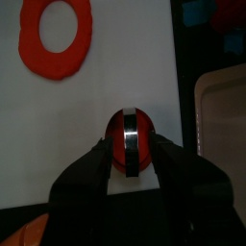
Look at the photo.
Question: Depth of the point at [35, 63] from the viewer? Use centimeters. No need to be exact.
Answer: 19 cm.

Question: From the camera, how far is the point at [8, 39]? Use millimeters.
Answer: 194 mm.

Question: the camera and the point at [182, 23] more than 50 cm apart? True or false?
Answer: False.

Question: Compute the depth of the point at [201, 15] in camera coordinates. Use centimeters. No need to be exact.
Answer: 20 cm.

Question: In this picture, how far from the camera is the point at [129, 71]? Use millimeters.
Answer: 193 mm.

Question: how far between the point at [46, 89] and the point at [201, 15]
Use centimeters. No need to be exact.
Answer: 21 cm.

